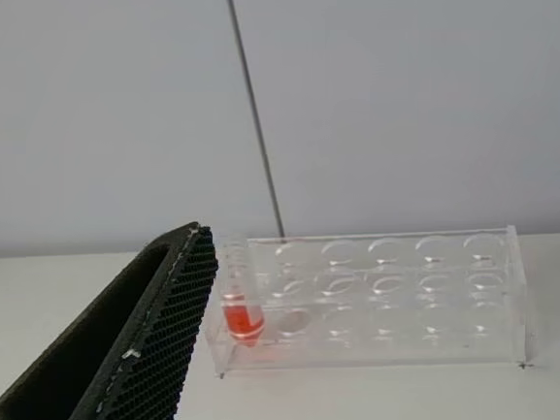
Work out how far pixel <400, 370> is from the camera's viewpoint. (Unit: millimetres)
455 mm
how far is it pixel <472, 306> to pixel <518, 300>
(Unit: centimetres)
4.2 cm
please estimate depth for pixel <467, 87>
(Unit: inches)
21.1 in
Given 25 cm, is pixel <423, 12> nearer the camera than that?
no
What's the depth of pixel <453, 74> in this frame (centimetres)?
53.3 cm
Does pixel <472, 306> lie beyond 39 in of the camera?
no
